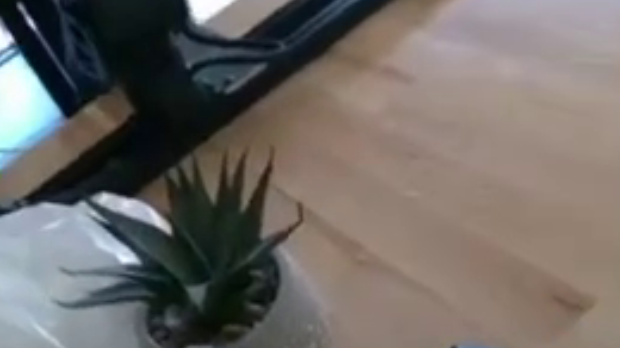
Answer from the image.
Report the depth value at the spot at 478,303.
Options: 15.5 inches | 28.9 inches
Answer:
15.5 inches
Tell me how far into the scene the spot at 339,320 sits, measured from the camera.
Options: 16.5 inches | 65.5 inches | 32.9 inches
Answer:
16.5 inches
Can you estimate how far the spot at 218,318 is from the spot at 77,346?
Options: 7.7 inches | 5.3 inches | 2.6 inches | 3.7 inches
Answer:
2.6 inches
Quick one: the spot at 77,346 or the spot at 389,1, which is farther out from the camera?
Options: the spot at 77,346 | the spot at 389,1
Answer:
the spot at 389,1
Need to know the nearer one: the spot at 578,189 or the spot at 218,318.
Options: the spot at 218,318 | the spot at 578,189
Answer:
the spot at 218,318
